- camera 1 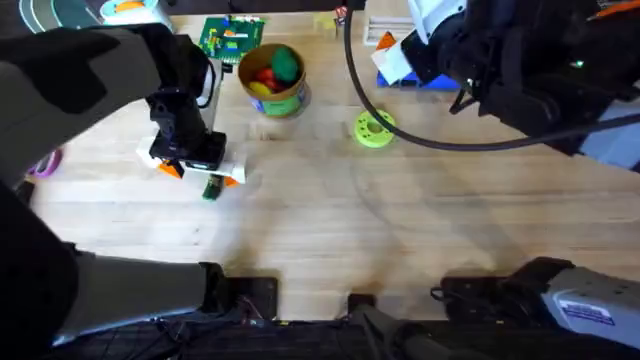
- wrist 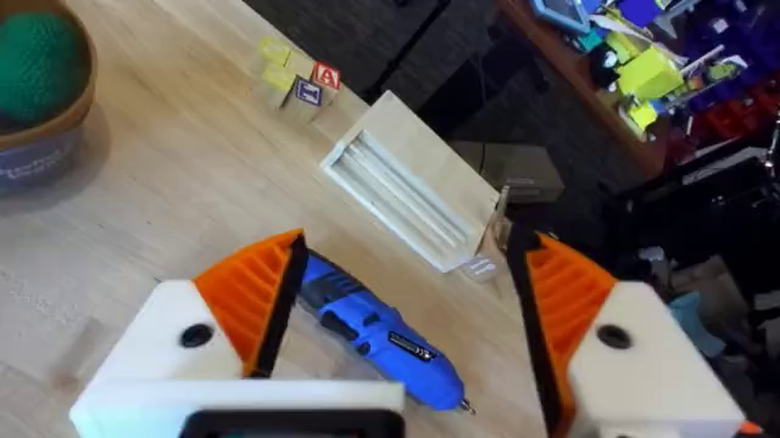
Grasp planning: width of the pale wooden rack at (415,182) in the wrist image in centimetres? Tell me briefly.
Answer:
Roughly 12.1 centimetres.
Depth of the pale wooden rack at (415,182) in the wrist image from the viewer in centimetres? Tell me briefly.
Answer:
Around 47.7 centimetres.
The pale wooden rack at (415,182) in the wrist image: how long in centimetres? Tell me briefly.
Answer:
18.5 centimetres, roughly.
